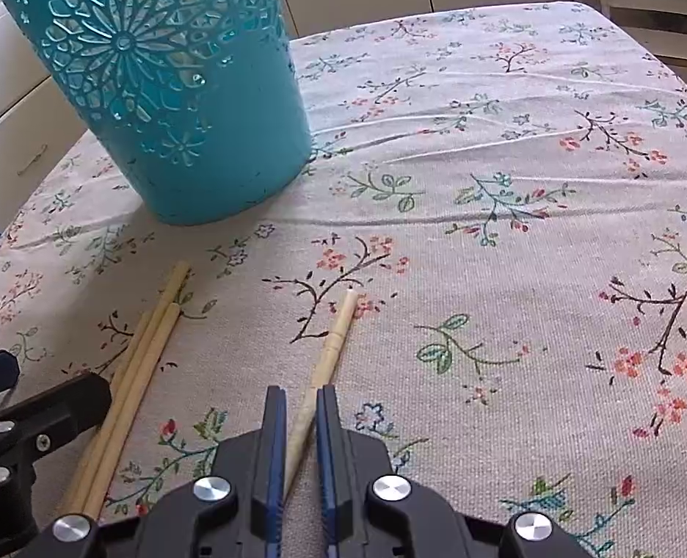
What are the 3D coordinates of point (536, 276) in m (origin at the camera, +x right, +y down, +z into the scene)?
(0.066, -0.001, 0.145)

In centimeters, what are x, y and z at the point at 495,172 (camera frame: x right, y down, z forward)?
(6.8, -4.7, 18.8)

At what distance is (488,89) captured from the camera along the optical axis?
241 millimetres

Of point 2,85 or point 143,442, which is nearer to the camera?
point 143,442

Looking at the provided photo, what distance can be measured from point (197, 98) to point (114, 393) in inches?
4.87

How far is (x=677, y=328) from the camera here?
0.373 feet

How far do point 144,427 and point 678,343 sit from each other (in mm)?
179

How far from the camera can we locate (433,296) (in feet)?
0.495

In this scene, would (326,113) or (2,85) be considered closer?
(326,113)

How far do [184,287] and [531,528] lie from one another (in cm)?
16.5

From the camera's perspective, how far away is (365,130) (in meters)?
0.240

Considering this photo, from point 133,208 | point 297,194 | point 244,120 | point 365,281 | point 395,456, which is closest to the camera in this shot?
point 395,456

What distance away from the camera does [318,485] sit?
0.376 feet

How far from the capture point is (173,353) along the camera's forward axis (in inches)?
6.38

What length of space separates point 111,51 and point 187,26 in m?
0.031

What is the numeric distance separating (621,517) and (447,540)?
2.33 inches

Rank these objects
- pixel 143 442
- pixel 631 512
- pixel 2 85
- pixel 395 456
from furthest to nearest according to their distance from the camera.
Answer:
pixel 2 85 > pixel 143 442 > pixel 395 456 > pixel 631 512

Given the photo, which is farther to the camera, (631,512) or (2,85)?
(2,85)

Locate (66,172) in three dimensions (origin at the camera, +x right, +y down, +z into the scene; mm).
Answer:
(-236, -95, 328)

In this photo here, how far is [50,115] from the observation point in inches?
44.49

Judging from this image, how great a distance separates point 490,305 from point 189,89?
0.141 m

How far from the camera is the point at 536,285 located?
0.143 meters

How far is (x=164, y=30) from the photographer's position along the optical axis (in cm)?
14.4
